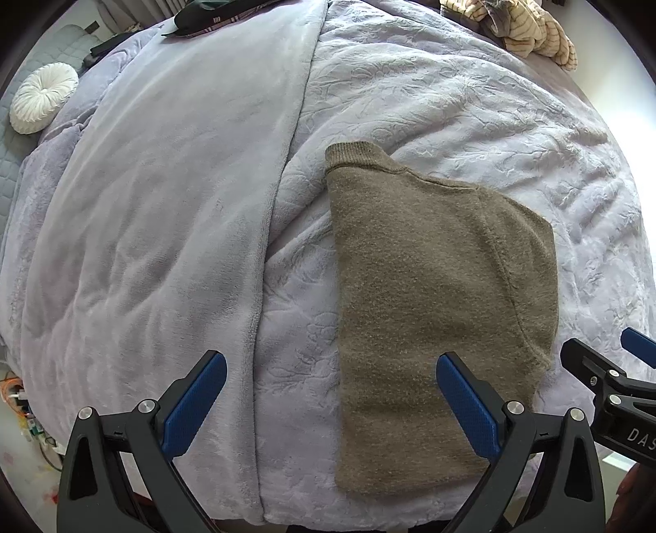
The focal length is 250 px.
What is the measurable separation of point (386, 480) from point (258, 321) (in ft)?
0.590

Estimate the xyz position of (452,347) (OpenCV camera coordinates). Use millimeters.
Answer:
(100, 55, 182)

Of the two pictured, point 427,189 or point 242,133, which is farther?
point 242,133

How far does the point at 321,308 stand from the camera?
0.703 ft

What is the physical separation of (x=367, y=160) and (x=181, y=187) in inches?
8.30

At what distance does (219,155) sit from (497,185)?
0.329m

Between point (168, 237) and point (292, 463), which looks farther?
point (168, 237)

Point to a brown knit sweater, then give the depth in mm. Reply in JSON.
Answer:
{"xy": [426, 311], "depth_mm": 190}

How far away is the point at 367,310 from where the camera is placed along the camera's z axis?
19.1 centimetres

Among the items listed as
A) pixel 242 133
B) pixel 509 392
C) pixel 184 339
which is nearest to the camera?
pixel 509 392

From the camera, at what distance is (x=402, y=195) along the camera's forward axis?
219 millimetres

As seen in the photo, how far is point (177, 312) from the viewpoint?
22.0 centimetres

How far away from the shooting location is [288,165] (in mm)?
242

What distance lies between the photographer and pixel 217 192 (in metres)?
0.244

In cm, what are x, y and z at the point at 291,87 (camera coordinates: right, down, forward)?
(-5.1, -26.2, 27.2)

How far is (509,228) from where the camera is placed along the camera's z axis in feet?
0.612

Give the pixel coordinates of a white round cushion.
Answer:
[42, 96]

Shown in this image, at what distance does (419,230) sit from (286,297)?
0.128m

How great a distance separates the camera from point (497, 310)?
178mm
